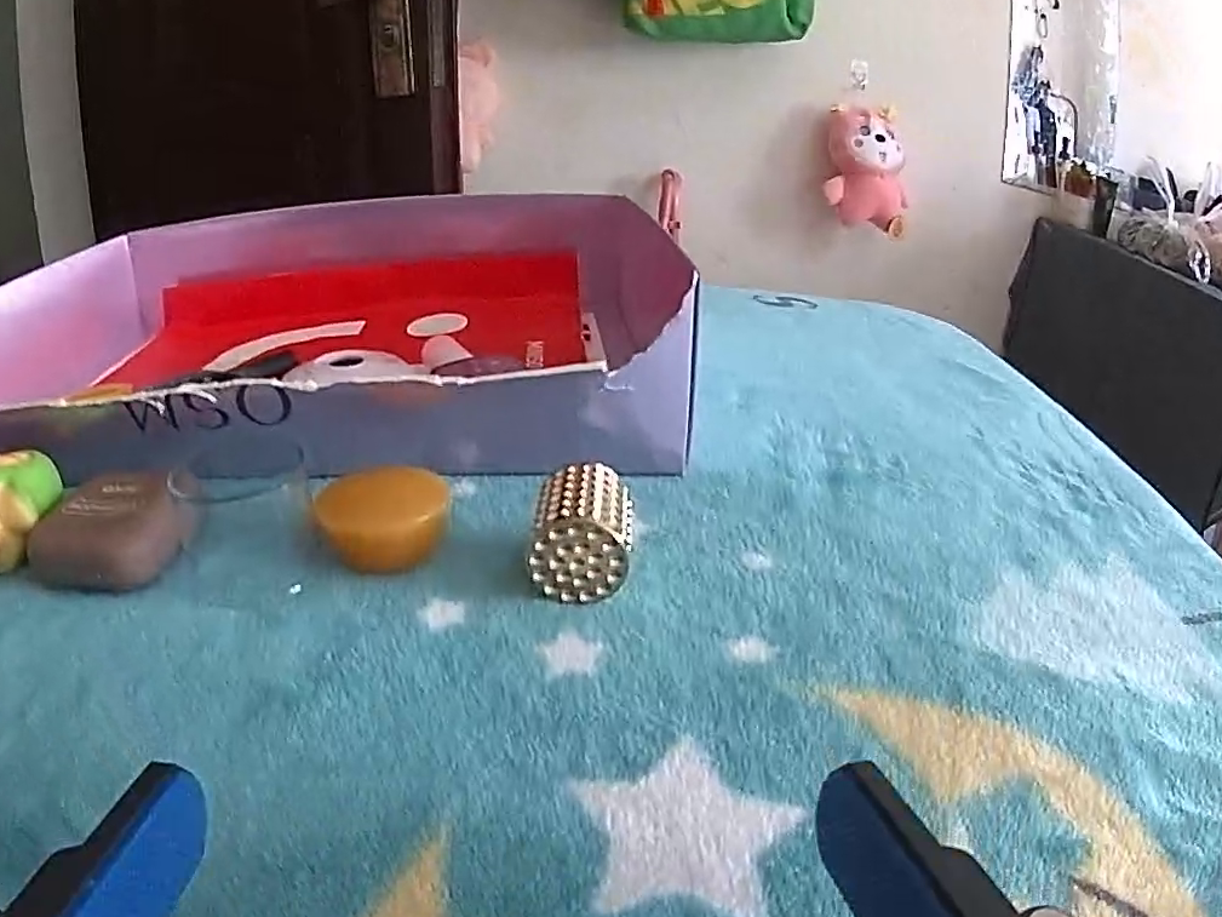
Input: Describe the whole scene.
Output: A blue blanket with white stars and yellow shapes covers a flat surface, where a row of small objects sits in front of an open purple box with red material inside. The row includes a yellow-green item, a brown rounded case, a clear round container, an amber-coloured object and a gold studded cylinder. Behind are a dark door and a pale wall with a pink plush toy hanging on it, while two blue-and-black gripper fingers show at the bottom.
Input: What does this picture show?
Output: It shows a gripper's view of several small objects lined up on a starry blue blanket in front of an open purple box.
Input: Estimate the real-world distance between the brown case at pixel (108, 534) and the yellow-green toy at pixel (5, 504). (Unit: cm) A rough figure will do. Number only.
Output: 4
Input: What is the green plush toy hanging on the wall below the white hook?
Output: It's pink, not green: an animal plush.
